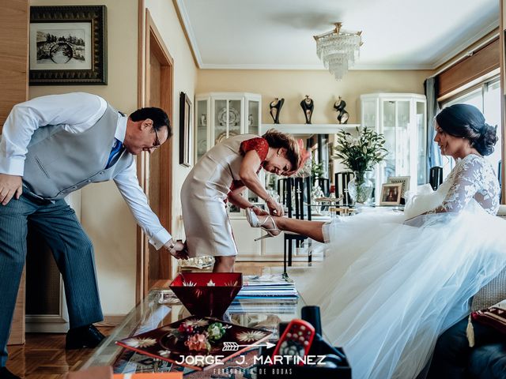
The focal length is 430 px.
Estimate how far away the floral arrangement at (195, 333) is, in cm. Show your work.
Edges: (169, 333), (224, 336)
Real size: about 13.4 cm
Size in pixels = sqrt((224 - 169)^2 + (336 - 333)^2) = 55 px
Distance from the camera = focal length * real size / size in pixels = 430 * 13.4 / 55 = 104.8 cm
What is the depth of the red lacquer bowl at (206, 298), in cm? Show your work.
Edges: (169, 286), (241, 287)
Real size: about 20.6 cm
Size in pixels = sqrt((241 - 169)^2 + (287 - 286)^2) = 72 px
Distance from the camera = focal length * real size / size in pixels = 430 * 20.6 / 72 = 123.0 cm
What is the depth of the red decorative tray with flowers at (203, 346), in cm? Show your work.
Edges: (117, 342), (270, 333)
Real size: about 36.0 cm
Size in pixels = sqrt((270 - 117)^2 + (342 - 333)^2) = 153 px
Distance from the camera = focal length * real size / size in pixels = 430 * 36.0 / 153 = 101.2 cm
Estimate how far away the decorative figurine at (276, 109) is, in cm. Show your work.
Edges: (281, 98), (275, 123)
Real size: about 37.2 cm
Size in pixels = sqrt((281 - 275)^2 + (123 - 98)^2) = 26 px
Distance from the camera = focal length * real size / size in pixels = 430 * 37.2 / 26 = 615.2 cm
